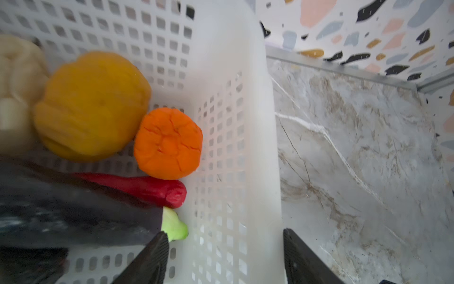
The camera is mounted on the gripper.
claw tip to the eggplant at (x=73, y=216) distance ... 0.09 metres
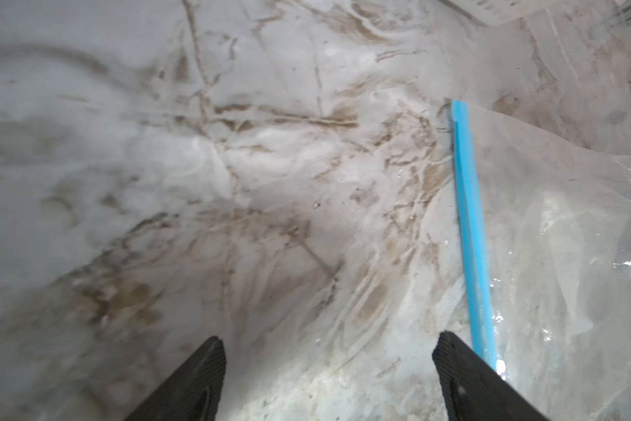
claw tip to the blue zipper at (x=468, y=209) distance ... 0.14 metres
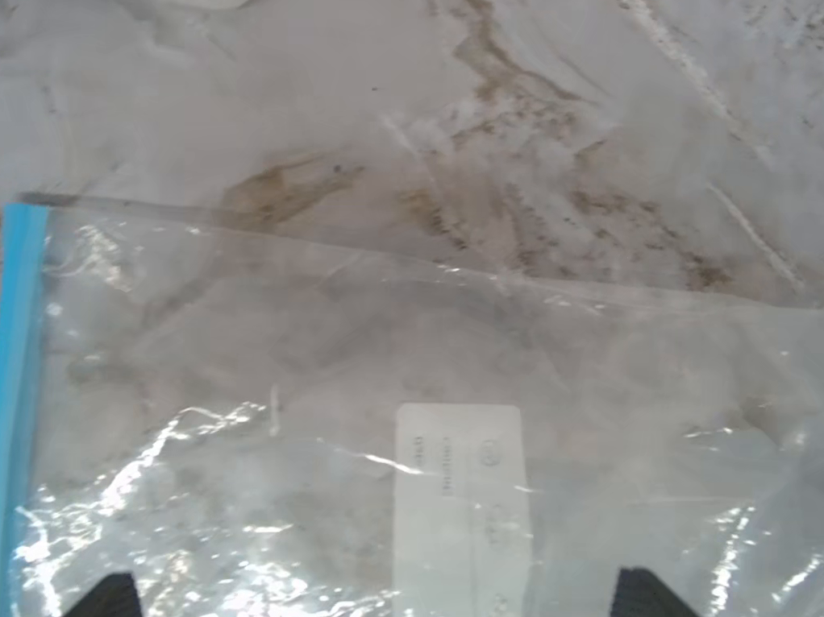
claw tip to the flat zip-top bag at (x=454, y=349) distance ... 0.13 metres
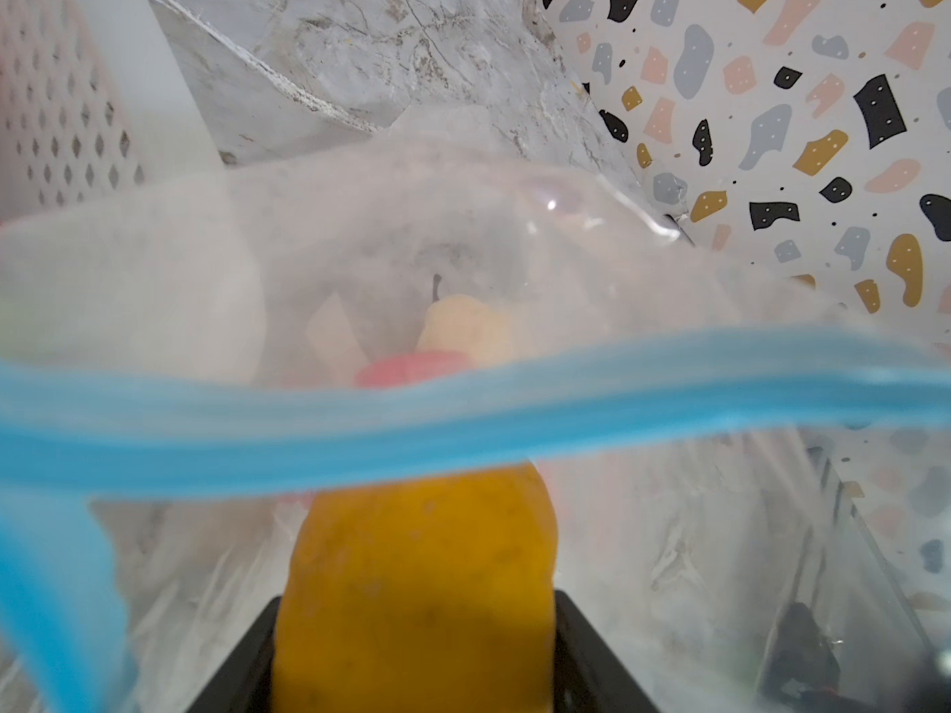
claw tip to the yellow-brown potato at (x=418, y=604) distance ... 0.03 metres
